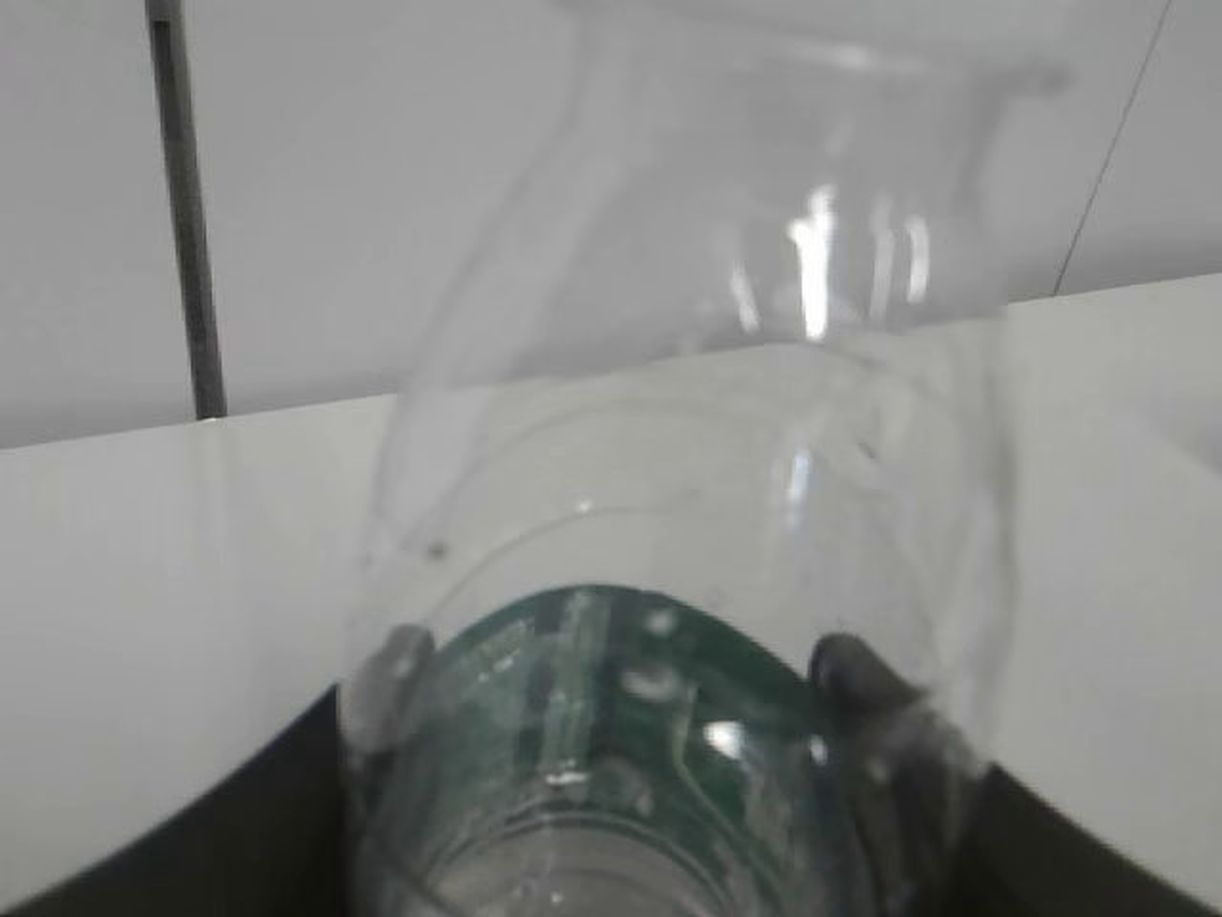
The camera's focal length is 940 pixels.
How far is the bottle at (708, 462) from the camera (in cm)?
30.2
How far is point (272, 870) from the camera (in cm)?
6.9
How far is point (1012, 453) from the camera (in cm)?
32.4
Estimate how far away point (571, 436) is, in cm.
29.3
